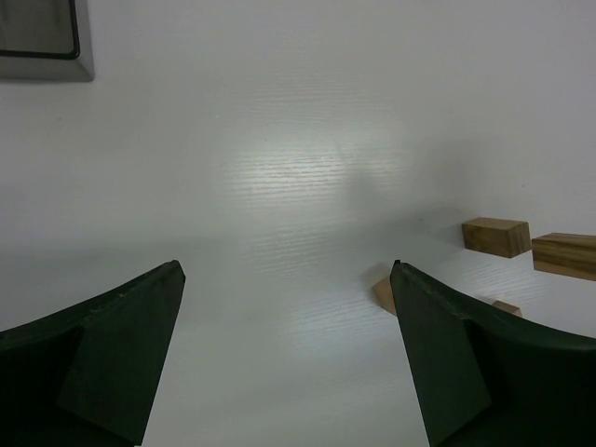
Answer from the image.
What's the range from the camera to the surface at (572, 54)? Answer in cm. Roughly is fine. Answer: About 43 cm.
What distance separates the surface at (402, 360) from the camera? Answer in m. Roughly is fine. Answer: I'd estimate 0.39 m.
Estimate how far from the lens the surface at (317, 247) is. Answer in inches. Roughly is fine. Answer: It's about 14 in away.
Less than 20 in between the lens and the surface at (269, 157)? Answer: yes
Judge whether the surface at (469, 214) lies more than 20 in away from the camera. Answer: no
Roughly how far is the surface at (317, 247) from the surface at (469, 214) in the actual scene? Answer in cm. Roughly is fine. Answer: About 18 cm, straight-line.
